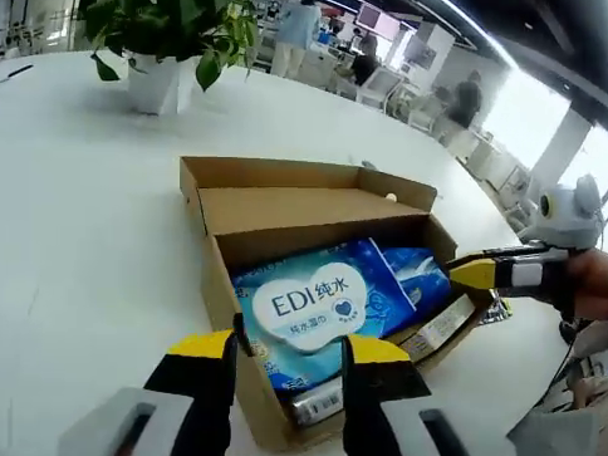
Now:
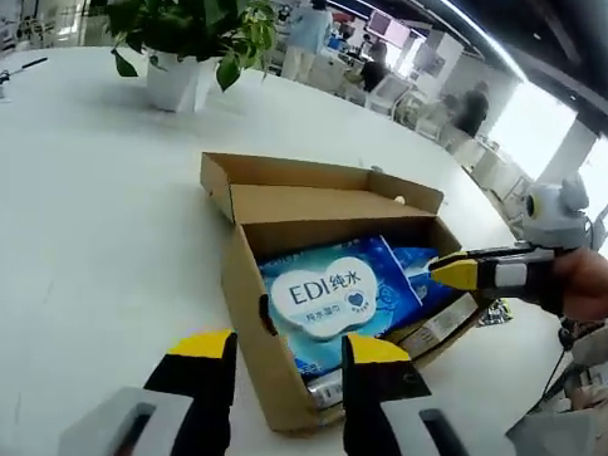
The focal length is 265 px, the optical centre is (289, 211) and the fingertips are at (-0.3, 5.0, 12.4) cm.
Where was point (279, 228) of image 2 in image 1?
[260, 235]
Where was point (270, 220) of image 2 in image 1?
[248, 229]
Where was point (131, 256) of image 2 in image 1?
[111, 267]
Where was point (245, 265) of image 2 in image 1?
[219, 280]
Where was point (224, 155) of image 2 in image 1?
[204, 158]
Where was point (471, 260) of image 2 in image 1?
[488, 260]
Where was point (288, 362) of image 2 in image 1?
[266, 383]
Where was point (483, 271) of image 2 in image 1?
[500, 271]
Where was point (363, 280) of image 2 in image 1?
[351, 287]
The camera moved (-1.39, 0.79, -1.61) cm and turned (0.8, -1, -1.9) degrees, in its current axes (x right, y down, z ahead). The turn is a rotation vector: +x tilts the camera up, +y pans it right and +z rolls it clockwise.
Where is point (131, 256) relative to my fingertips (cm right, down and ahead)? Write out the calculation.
In image 1: (111, 267)
Lens distortion: too large to triangulate
Estimated depth: about 23.7 cm
Right of the camera: about -16.4 cm
Down from the camera: about 4.7 cm
From the fingertips = (right, down, depth) - fingertips = (-16.4, 4.7, 23.7) - (-0.3, 5.0, 12.4) = (-16.1, -0.3, 11.3) cm
Between the fingers? no
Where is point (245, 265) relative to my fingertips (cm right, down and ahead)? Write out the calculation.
In image 1: (219, 280)
Lens distortion: too large to triangulate
Estimated depth: about 19.0 cm
Right of the camera = (x - centre x) * depth / focal length = (245 - 289) * 19.0 / 265 = -3.2 cm
Down from the camera = (y - centre y) * depth / focal length = (265 - 211) * 19.0 / 265 = 3.9 cm
From the fingertips = (right, down, depth) - fingertips = (-3.2, 3.9, 19.0) - (-0.3, 5.0, 12.4) = (-2.9, -1.1, 6.6) cm
Between the fingers? no
